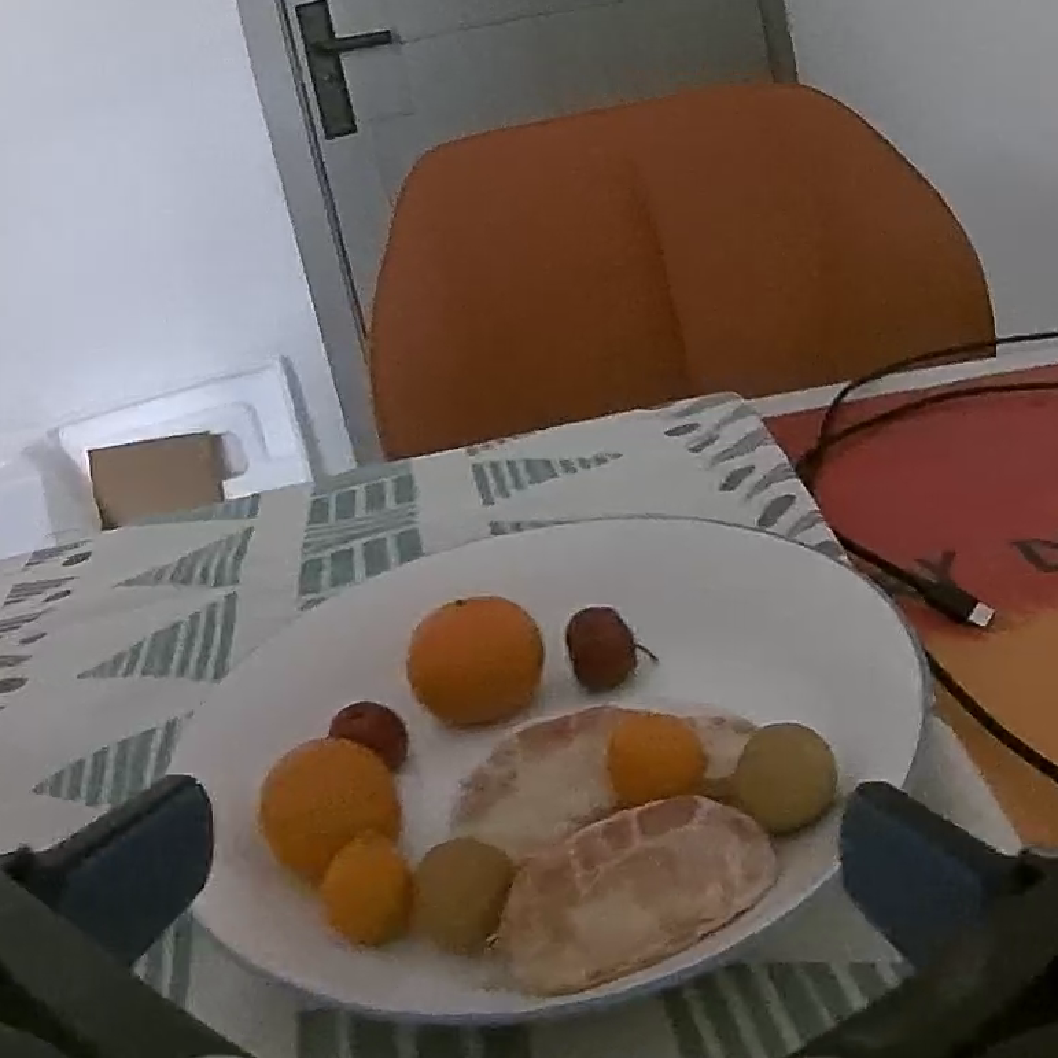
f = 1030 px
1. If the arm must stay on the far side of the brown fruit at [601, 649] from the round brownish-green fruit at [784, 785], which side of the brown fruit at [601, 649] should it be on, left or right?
Left
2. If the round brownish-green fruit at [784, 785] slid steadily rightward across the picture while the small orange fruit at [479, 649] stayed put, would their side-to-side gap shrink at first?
No
